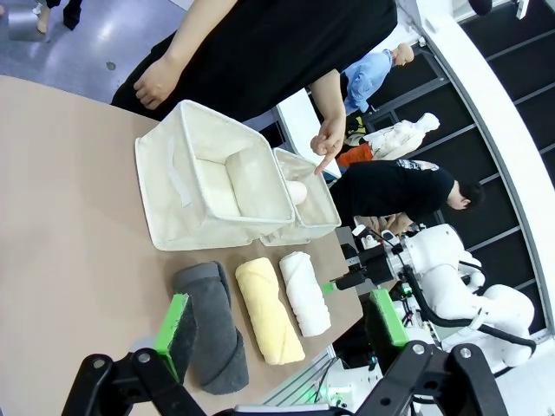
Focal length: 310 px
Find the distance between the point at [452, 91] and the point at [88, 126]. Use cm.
It comes to 539.0 centimetres.
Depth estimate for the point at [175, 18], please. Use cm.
The point at [175, 18] sits about 243.1 centimetres away.
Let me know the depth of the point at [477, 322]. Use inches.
23.3 inches or so.
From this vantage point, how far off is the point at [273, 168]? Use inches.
Close to 27.4 inches.
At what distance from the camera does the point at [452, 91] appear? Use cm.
I'd say 435.9 centimetres.
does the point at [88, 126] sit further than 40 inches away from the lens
No.
